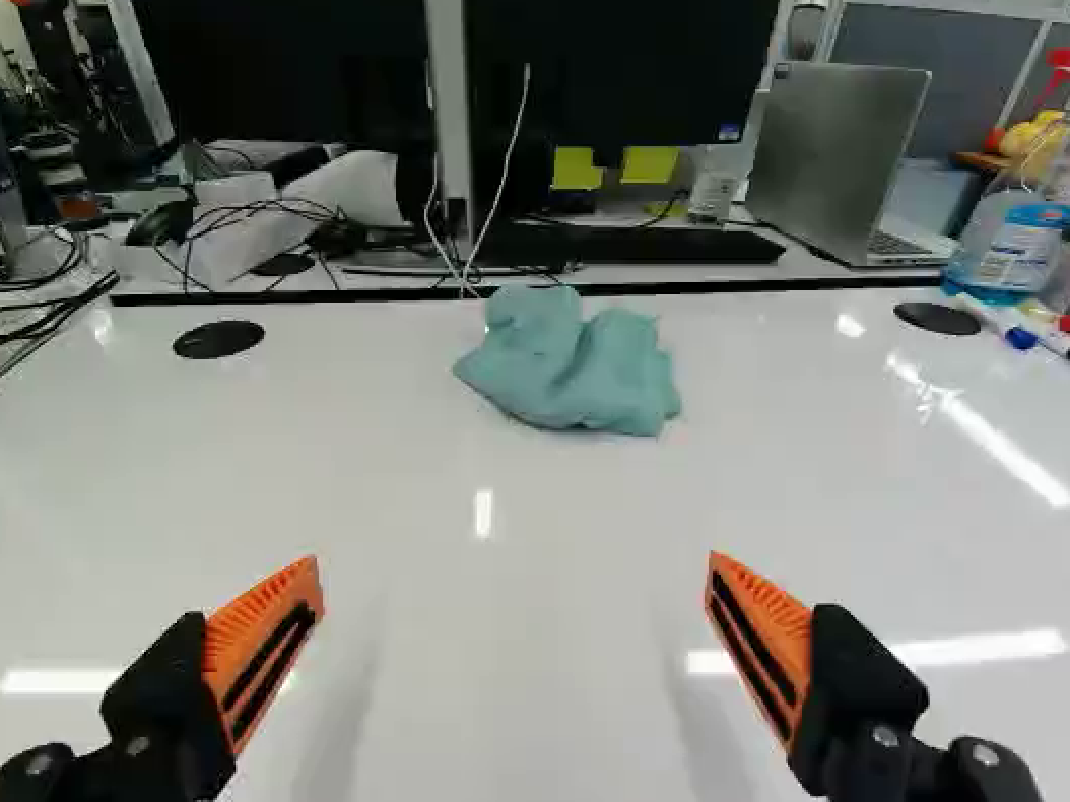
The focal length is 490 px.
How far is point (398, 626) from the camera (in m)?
0.254
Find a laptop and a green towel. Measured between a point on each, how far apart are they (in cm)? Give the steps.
Laptop: at (841, 159), depth ≈ 66.5 cm
Green towel: at (579, 364), depth ≈ 43.0 cm
Gap in the image plane ≈ 52.3 cm
Depth gap = 66.5 - 43.0 = 23.5 cm
Straight-line distance = sqrt(gap in the image plane^2 + depth gap^2) = sqrt(52.3^2 + 23.5^2) = 57.3 cm
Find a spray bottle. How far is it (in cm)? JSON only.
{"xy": [1024, 234], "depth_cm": 55.6}
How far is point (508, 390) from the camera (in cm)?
40.9
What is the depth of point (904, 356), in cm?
50.2
